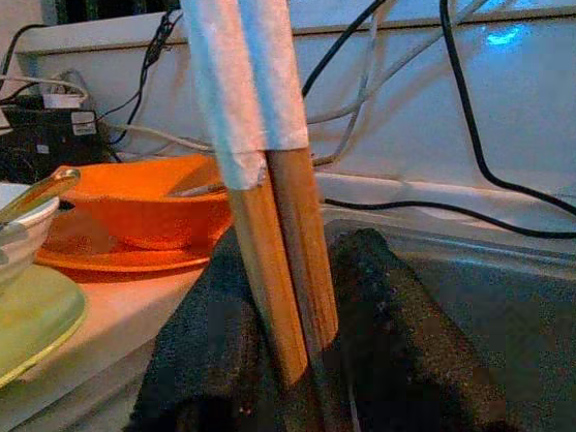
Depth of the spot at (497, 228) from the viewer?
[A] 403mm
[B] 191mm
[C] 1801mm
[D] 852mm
[A] 403mm
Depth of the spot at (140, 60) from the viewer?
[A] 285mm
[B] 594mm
[B] 594mm
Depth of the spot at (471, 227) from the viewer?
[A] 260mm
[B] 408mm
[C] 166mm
[B] 408mm
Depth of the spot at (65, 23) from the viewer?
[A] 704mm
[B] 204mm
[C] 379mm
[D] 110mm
[A] 704mm
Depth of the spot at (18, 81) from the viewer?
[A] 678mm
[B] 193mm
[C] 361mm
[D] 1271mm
[A] 678mm
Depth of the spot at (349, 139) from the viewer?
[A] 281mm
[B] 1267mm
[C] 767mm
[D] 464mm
[D] 464mm
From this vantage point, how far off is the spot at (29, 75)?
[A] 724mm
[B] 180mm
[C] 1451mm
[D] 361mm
[A] 724mm
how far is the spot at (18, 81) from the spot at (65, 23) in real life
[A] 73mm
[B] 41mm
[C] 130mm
[C] 130mm
